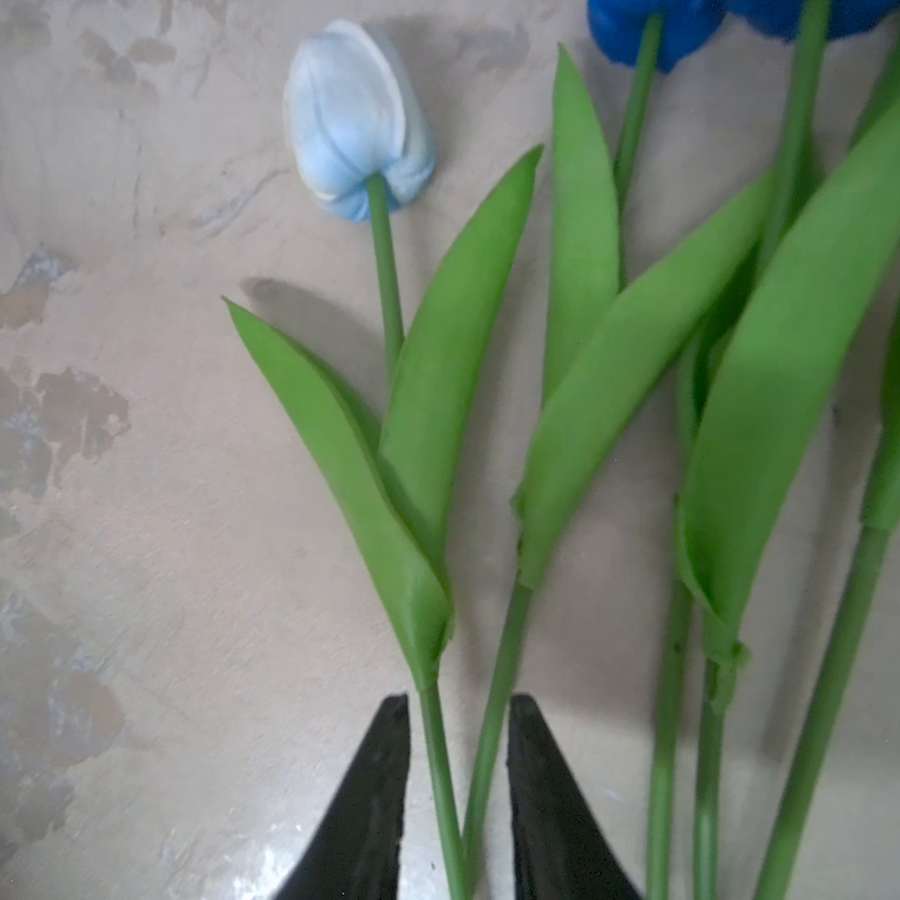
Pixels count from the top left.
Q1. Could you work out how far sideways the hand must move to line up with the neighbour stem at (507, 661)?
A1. 1.3 cm to the right.

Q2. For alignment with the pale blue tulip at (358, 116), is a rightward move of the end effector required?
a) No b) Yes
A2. a) No

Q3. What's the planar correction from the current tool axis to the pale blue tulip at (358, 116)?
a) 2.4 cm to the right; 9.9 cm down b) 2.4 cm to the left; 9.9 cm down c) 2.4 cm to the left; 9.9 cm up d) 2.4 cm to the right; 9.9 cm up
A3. c) 2.4 cm to the left; 9.9 cm up

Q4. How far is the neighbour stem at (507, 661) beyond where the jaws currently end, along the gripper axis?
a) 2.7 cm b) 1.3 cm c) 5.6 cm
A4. a) 2.7 cm

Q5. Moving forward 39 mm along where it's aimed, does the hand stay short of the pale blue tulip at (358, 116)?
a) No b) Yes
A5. b) Yes

